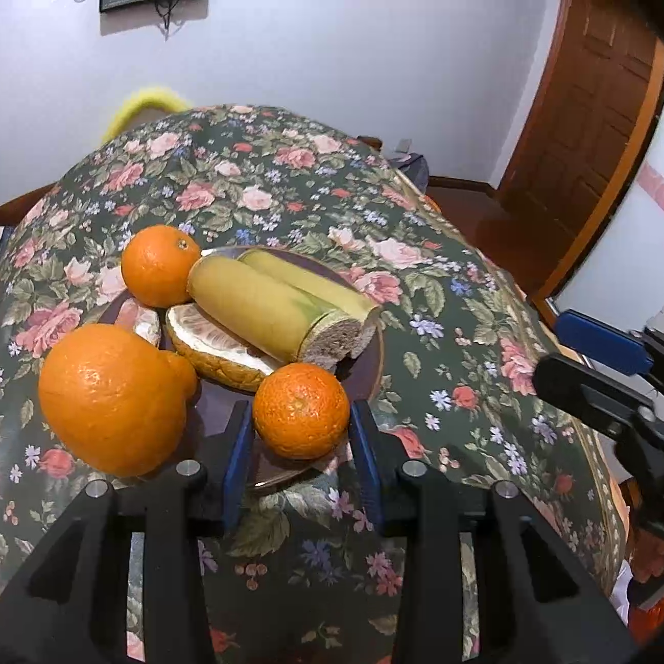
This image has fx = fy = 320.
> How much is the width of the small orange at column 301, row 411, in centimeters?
3.6 centimeters.
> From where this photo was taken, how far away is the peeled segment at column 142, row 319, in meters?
0.185 meters.
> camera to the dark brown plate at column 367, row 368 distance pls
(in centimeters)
17.2 centimeters.
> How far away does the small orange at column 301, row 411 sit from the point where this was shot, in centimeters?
10.4 centimeters.
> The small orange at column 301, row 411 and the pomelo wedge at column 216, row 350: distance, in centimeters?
7.6 centimeters.
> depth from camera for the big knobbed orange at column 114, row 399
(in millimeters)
90 millimeters.
